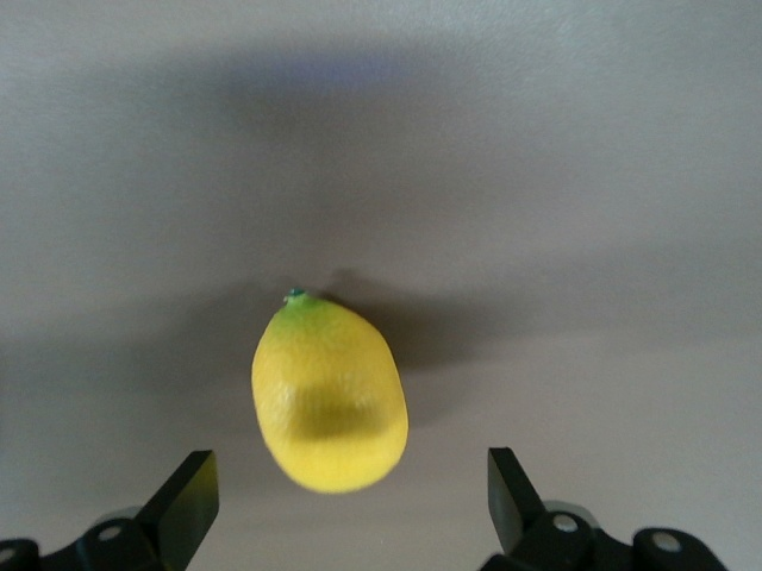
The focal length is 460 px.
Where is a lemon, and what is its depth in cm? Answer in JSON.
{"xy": [329, 399], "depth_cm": 17.8}
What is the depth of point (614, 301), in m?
0.21
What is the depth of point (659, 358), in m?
0.22
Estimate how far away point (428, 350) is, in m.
0.23
